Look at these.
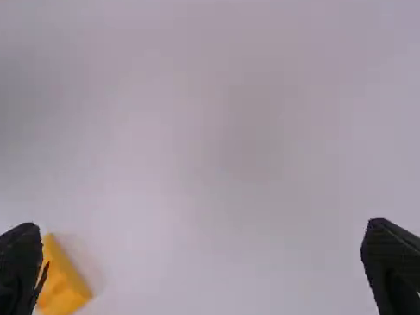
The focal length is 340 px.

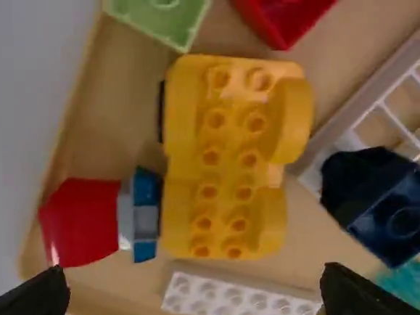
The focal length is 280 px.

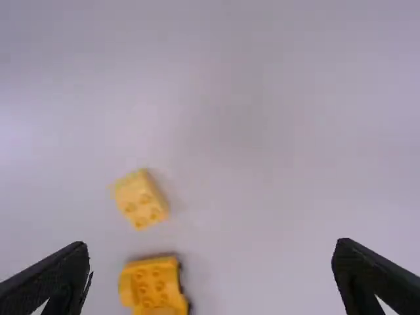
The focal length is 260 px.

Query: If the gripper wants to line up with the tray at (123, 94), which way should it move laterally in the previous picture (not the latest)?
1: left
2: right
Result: 1
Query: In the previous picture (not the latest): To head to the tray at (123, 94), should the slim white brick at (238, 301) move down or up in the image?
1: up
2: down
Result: 1
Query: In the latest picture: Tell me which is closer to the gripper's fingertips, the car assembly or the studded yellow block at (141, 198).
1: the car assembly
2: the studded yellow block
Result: 2
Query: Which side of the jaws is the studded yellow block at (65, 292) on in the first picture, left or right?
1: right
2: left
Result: 2
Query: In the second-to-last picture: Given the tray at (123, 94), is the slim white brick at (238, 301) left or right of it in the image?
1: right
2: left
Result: 1
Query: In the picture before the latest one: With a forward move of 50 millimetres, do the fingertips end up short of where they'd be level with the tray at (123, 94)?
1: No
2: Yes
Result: 2
